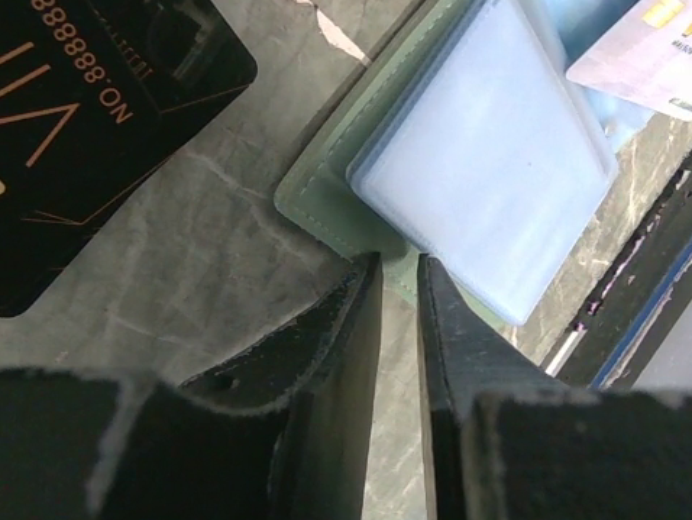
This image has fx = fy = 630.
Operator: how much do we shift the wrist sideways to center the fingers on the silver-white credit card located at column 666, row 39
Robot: Right: 70 mm.
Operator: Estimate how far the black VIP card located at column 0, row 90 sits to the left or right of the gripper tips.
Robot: Left: 47 mm.
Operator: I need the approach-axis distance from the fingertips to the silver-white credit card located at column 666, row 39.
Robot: 56 mm.
